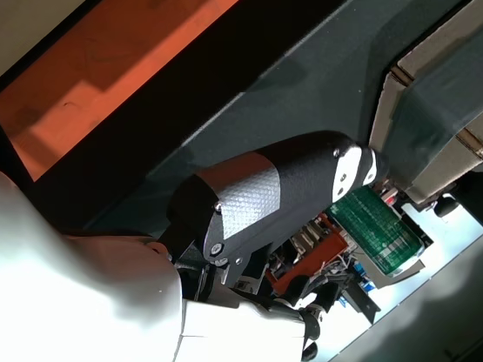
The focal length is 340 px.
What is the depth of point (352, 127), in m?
0.308
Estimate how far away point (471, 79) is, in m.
0.234
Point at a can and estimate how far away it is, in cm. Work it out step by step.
Pixel: (382, 233)
Endpoints: (359, 245), (394, 212)
Apparent size = √((394 - 359)² + (245 - 212)²) = 48 px
Physical size ≈ 5.1 cm
Distance from the camera = focal length × physical size / apparent size = 340 × 5.1 / 48 = 36.1 cm
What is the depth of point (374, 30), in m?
0.198
